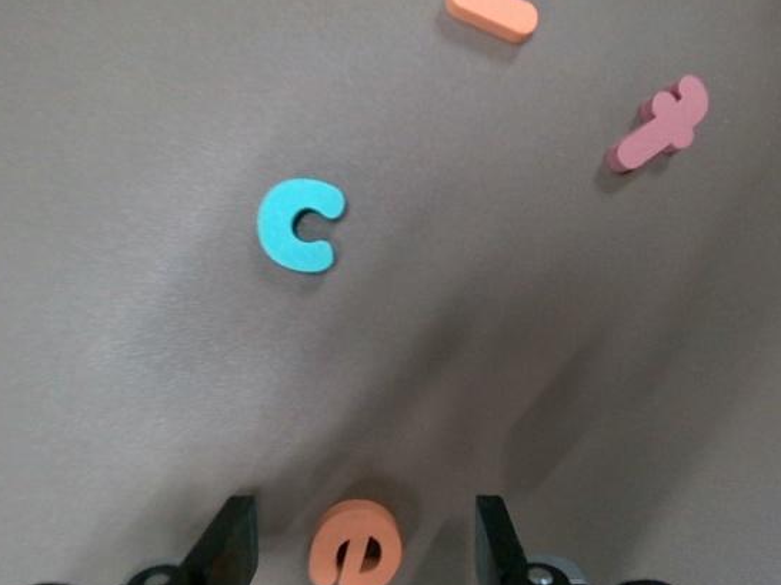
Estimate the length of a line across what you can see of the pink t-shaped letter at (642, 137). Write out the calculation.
Physical size ~ 3.4 cm
Edges: (606, 160), (708, 97)
Size in the image = sqrt((708 - 606)**2 + (160 - 97)**2) = 120 px
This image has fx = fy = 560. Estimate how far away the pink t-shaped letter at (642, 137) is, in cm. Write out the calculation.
Distance from the camera = focal length * physical size / size in the image = 560 * 3.4 / 120 = 15.9 cm
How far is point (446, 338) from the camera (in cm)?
15.9
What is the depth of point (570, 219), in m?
0.161
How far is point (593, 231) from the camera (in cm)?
16.2
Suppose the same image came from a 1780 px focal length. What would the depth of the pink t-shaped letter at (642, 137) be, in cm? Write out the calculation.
Distance from the camera = focal length * physical size / size in the image = 1780 * 3.4 / 120 = 50.4 cm
